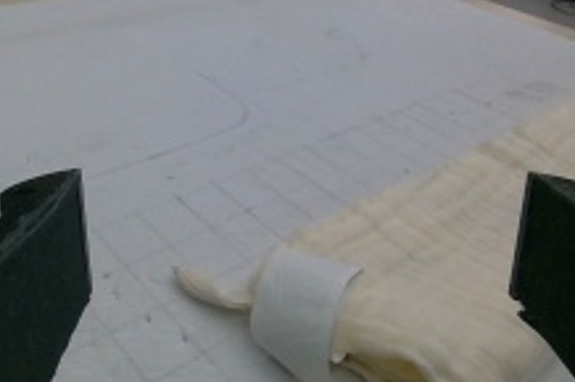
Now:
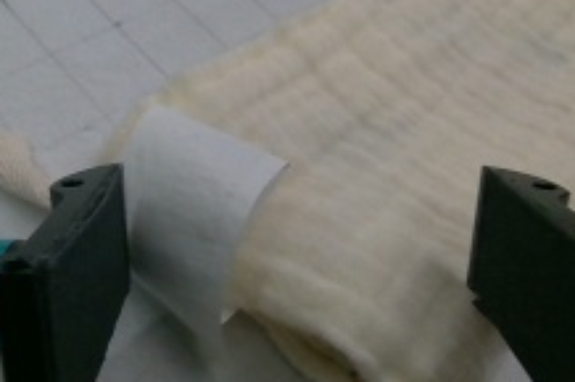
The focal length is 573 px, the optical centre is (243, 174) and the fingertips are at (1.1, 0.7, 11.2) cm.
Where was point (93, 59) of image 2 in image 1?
[237, 230]
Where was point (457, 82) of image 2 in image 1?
[470, 235]
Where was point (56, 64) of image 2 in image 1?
[215, 232]
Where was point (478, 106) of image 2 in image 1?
[485, 249]
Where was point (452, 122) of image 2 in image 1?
[468, 257]
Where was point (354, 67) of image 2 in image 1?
[402, 227]
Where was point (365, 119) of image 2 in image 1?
[411, 255]
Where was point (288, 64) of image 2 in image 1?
[361, 225]
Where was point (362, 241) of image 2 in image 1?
[416, 312]
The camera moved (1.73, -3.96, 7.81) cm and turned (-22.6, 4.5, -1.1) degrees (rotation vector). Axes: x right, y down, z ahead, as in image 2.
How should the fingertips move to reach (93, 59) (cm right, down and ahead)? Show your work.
In image 1: (237, 230)
Lens distortion: small
Without the rotation = (237, 230) rotated by (22.6, -4.5, 1.1) degrees = (191, -2)
Parallax in x = 191 - 93 = 98 px
Pixels from centre = 191 - 243 = -52 px
Depth = (focal length × move right - pixels from centre × move ahead) / parallax = (573 × 1.73 - (-52) × 7.81) / 98 = (991.29 - (-406.12)) / 98 = 1397.41 / 98 = 14.3 cm
Right of the camera = (x - centre x) × depth / focal length = (93 - 243) × 14.3 / 573 = -3.7 cm
Down from the camera = (y - centre y) × depth / focal length = (59 - 174) × 14.3 / 573 = -2.9 cm
From the fingertips = (right, down, depth) - fingertips = (-3.7, -2.9, 14.3) - (1.1, 0.7, 11.2) = (-4.8, -3.6, 3.1) cm
Between the fingers? no
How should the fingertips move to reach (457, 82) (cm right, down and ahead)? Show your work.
In image 1: (470, 235)
Lens distortion: small
Without the rotation = (470, 235) rotated by (22.6, -4.5, 1.1) degrees = (427, 10)
Parallax in y = 10 - 82 = -72 px
Pixels from centre = 10 - 174 = -164 px
Depth = (focal length × move down - pixels from centre × move ahead) / parallax = (573 × (-3.96) - (-164) × 7.81) / (-72) = (-2269.08 - (-1280.84)) / (-72) = -988.24 / (-72) = 13.7 cm
Right of the camera = (x - centre x) × depth / focal length = (457 - 243) × 13.7 / 573 = 5.1 cm
Down from the camera = (y - centre y) × depth / focal length = (82 - 174) × 13.7 / 573 = -2.2 cm
From the fingertips = (right, down, depth) - fingertips = (5.1, -2.2, 13.7) - (1.1, 0.7, 11.2) = (4.0, -2.9, 2.5) cm
Between the fingers? no
